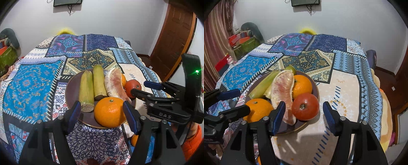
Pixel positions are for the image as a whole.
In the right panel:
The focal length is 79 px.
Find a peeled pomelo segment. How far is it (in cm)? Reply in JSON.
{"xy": [283, 89], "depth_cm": 14.7}
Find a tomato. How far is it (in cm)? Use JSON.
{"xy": [306, 106], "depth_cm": 11.7}
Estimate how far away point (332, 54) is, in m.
0.30
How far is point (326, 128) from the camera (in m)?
0.14
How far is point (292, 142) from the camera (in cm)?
12.2
